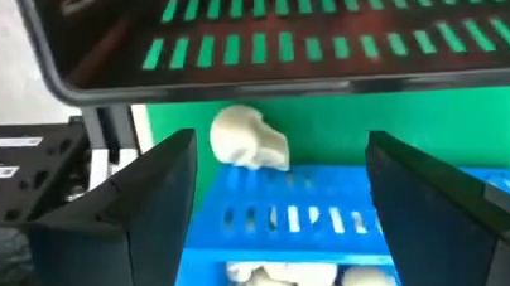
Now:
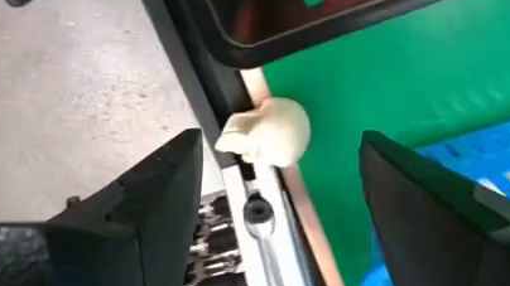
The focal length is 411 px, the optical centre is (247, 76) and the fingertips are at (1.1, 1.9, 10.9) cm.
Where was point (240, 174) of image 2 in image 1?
[107, 157]
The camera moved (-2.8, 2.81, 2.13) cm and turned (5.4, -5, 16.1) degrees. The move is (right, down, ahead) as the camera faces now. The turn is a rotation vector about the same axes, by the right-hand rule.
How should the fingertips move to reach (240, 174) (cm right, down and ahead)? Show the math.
Same point in image 1: (107, 157)
Lens distortion: small
Without the rotation = (107, 157) rotated by (-5.4, 5, -16.1) degrees = (175, 226)
Disparity in x = 175 - 240 = -65 px
Pixels from centre = 175 - 247 = -72 px
Depth = (focal length · move right - pixels from centre · move ahead) / disparity = (411 · (-2.8) - (-72) · 2.13) / (-65) = (-1150.8 - (-153.36)) / (-65) = -997.44 / (-65) = 15.3 cm
Right of the camera = (x - centre x) · depth / focal length = (240 - 247) · 15.3 / 411 = -0.3 cm
Down from the camera = (y - centre y) · depth / focal length = (174 - 76) · 15.3 / 411 = 3.6 cm
From the fingertips = (right, down, depth) - fingertips = (-0.3, 3.6, 15.3) - (1.1, 1.9, 10.9) = (-1.4, 1.7, 4.4) cm
Between the fingers? no
